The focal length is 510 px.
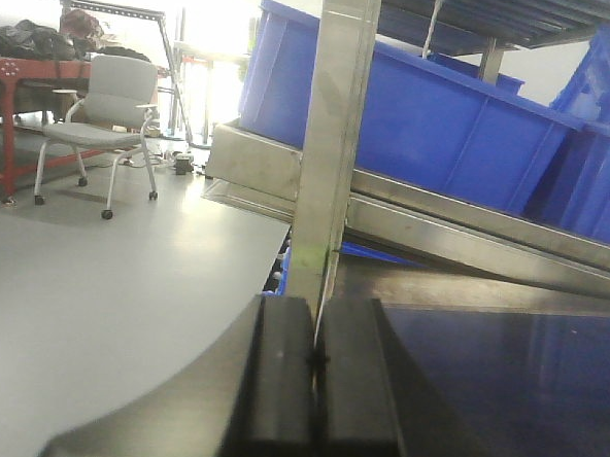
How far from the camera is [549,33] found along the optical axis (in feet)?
6.160

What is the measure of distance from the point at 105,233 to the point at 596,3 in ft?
6.585

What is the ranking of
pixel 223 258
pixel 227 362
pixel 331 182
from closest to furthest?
pixel 227 362 < pixel 331 182 < pixel 223 258

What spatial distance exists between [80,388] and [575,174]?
122.8 centimetres

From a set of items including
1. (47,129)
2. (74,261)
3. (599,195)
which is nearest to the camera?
(599,195)

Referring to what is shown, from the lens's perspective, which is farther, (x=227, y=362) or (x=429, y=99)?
(x=429, y=99)

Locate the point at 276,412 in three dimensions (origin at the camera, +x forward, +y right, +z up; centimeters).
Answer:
(8.2, -0.4, -2.9)

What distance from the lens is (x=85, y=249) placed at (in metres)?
2.086

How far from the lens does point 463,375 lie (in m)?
0.403

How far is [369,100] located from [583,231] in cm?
33.4

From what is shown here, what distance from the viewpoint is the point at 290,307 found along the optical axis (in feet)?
0.368

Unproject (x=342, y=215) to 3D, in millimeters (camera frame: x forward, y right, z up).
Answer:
(623, 46, 16)

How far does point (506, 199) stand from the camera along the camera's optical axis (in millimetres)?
739

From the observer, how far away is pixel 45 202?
2.508m

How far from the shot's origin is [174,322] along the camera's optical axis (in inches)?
66.19

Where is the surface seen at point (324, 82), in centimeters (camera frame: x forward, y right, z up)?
(57.6, 2.2, 16.6)

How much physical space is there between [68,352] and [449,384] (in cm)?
133.2

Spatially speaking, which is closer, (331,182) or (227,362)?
(227,362)

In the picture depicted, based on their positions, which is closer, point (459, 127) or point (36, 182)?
point (459, 127)

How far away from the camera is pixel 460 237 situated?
632 millimetres

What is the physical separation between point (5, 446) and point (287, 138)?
0.979 meters

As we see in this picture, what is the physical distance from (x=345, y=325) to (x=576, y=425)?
340 millimetres

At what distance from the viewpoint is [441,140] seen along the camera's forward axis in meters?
0.708
